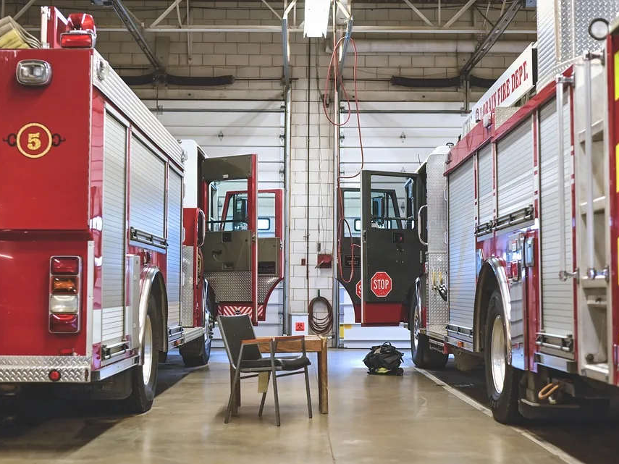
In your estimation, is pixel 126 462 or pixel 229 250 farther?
pixel 229 250

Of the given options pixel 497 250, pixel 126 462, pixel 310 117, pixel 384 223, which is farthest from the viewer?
pixel 310 117

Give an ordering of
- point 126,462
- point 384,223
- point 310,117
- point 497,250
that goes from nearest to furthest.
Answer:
point 126,462 < point 497,250 < point 384,223 < point 310,117

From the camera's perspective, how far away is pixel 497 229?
5622 millimetres

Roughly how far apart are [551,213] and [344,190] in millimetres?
6760

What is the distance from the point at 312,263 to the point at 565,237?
31.0ft

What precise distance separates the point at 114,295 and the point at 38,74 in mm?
1565

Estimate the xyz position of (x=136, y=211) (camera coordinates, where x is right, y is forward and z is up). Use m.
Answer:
(-1.36, 5.66, 0.17)

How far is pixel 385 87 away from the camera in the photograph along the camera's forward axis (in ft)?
45.6

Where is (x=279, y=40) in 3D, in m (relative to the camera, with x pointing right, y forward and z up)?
(-0.57, 13.84, 3.67)

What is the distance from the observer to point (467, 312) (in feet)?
22.1

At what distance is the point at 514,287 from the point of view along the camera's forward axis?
16.8ft

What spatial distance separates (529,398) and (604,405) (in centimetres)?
80

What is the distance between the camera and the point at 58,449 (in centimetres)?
465

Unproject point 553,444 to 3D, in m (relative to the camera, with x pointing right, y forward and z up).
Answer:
(1.62, 4.79, -1.41)

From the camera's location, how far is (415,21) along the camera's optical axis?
45.1 feet

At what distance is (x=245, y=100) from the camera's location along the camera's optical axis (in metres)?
13.7

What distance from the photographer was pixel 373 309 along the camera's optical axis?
9.12m

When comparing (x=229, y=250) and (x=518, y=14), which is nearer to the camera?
(x=229, y=250)

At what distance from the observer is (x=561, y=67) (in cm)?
466

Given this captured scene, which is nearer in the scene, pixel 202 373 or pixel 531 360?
pixel 531 360

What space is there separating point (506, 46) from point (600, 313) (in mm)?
10915

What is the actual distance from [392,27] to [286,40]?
175 centimetres
